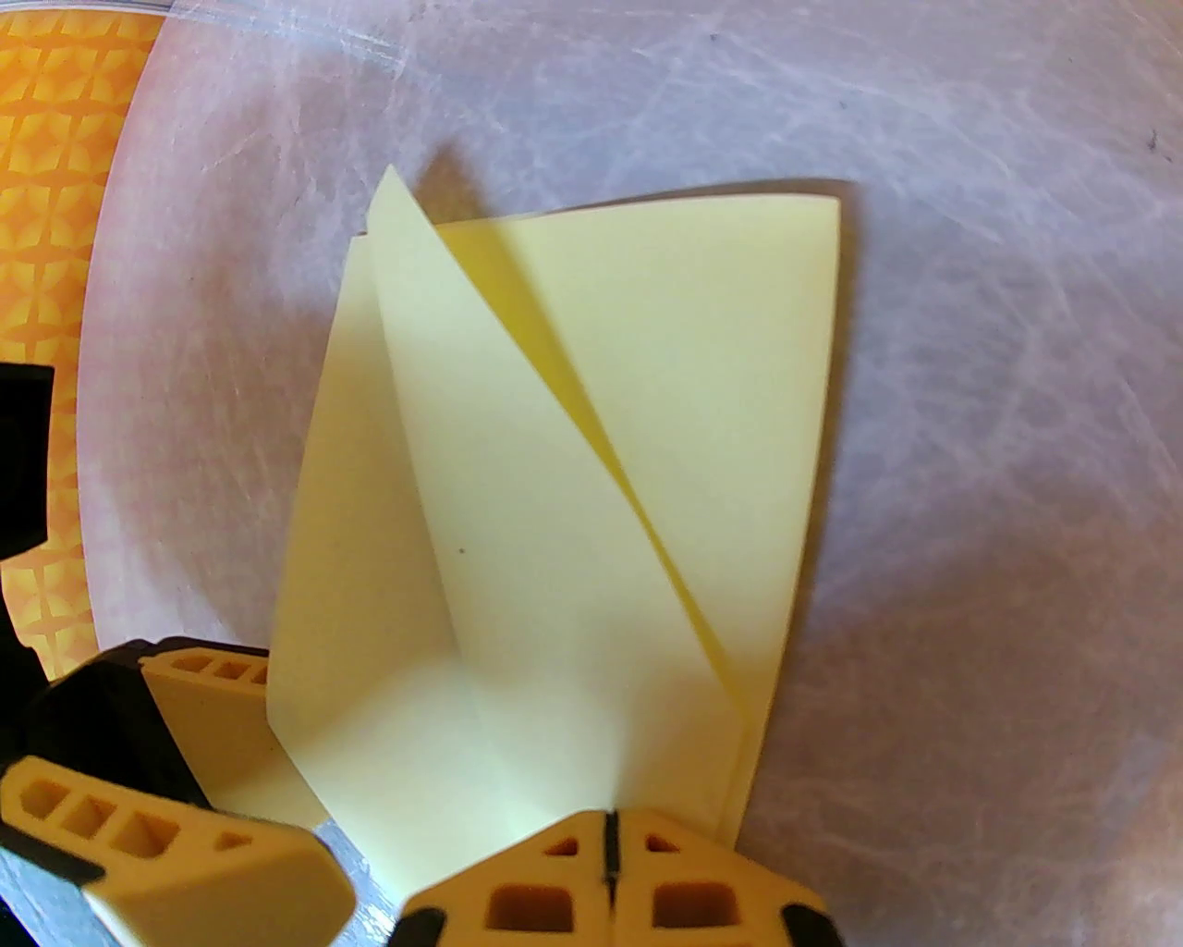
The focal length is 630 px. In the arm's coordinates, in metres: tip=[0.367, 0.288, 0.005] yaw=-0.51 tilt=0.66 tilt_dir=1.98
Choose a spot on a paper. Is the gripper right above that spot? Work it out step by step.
Paper: at (597, 392)
Going straight down, the gripper lands at: (622, 811)
Error right in the picture ≈ 0.000 m
Error up in the picture ≈ 0.064 m
Picture right, in the arm's axes = (cos(yaw), sin(yaw)) = (cos(-0.51), sin(-0.51)) = (0.873, -0.488)
Picture up, in the arm's axes = (-sin(yaw), cos(yaw)) = (0.488, 0.873)
Move = error right × picture right + error up × picture up = 0.000 × (0.873, -0.488) + 0.064 × (0.488, 0.873) = (0.031, 0.056) m
Goal = tip + move = (0.367, 0.288) + (0.031, 0.056) = (0.398, 0.344) m
Length of the move = √(0.031² + 0.056²) = 0.064 m
Lined up (within 0.02 m)? 0.064 ≥ 0.02, so no
